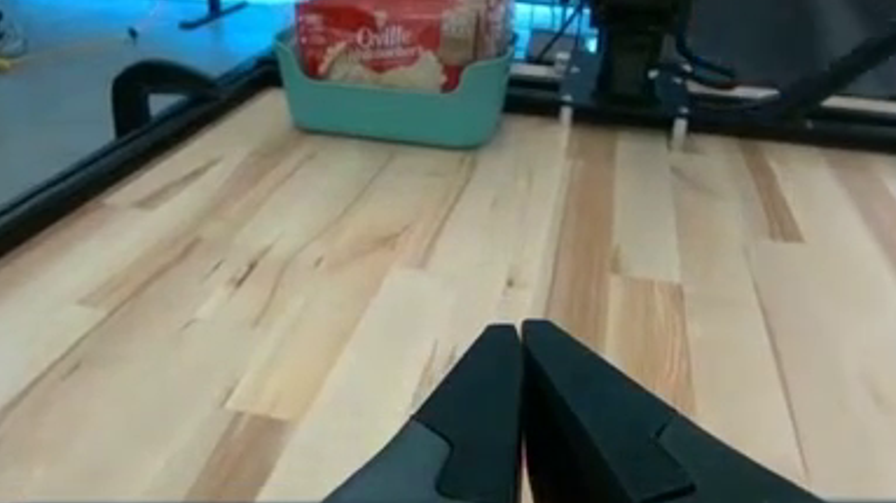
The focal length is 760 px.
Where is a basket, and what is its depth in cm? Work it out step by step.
Pixel: (448, 120)
Opposite edges: (284, 80), (502, 105)
Size in pixels = √((502 − 284)² + (105 − 80)²) = 219 px
Actual size ≈ 18.8 cm
Depth = focal length × actual size ÷ size in pixels = 760 × 18.8 ÷ 219 = 65.2 cm
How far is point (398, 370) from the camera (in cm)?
37.7
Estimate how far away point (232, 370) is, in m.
0.369
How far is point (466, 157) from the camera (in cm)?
63.7
